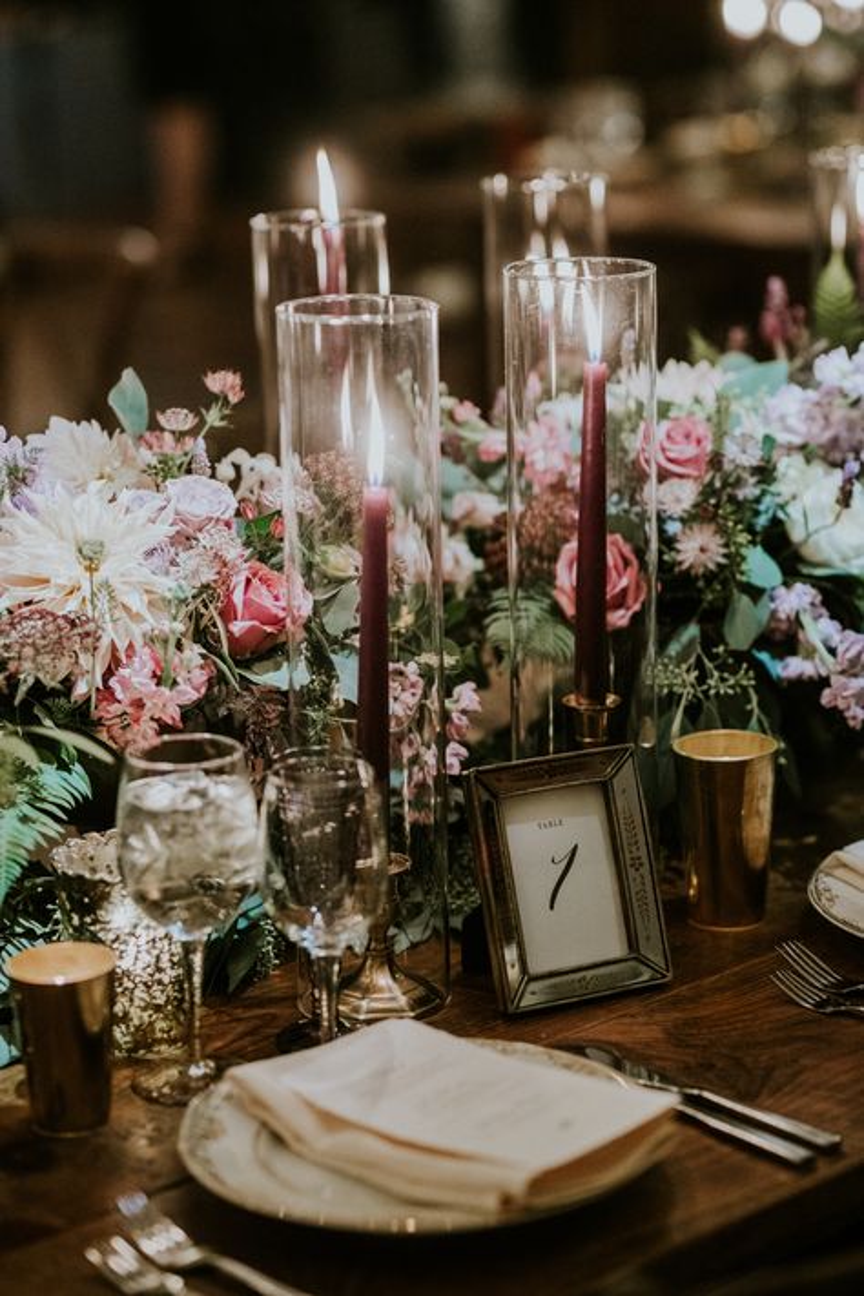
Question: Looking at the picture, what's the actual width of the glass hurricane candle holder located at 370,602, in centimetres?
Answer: 8 cm

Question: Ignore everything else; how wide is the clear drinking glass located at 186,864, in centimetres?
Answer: 7 cm

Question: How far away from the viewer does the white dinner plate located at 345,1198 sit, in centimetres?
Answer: 155 cm

